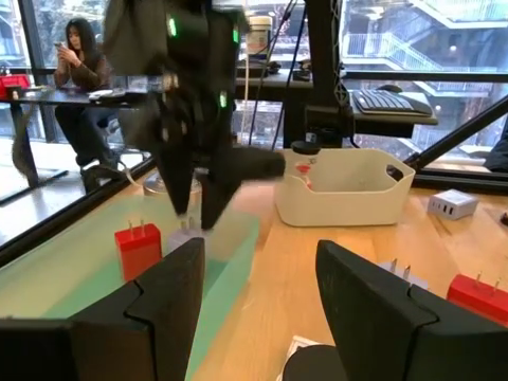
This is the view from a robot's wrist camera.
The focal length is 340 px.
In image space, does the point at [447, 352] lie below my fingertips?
yes
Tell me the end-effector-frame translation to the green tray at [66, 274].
left by 19.2 cm, then down by 16.0 cm, then forward by 23.0 cm
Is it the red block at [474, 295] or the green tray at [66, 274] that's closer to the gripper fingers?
the red block
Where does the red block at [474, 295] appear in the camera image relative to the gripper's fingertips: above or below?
below
